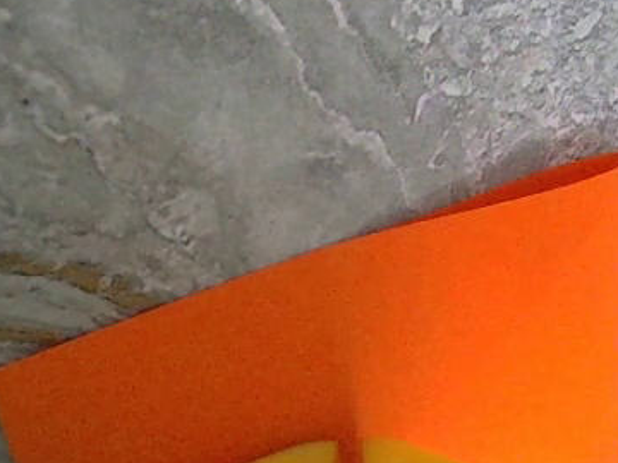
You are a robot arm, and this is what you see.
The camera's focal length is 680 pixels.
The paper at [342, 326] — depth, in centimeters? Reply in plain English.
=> The camera sees the paper at [342, 326] at a depth of 8.4 cm.
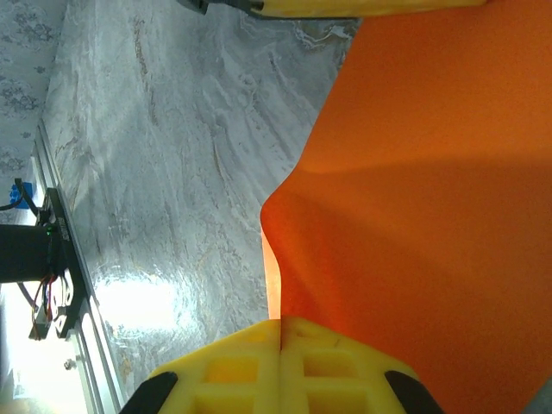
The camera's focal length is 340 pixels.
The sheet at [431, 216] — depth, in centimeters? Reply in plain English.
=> The camera sees the sheet at [431, 216] at a depth of 9.5 cm.
